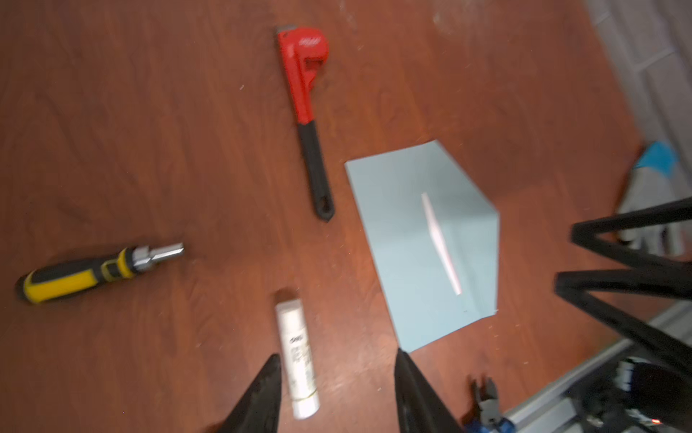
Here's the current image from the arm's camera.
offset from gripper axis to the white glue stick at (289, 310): 0.047 m to the left / 0.088 m down
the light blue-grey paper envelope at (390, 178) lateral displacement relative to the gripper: 0.069 m to the right
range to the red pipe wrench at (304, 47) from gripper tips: 0.322 m
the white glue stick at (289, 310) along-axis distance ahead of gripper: 0.118 m
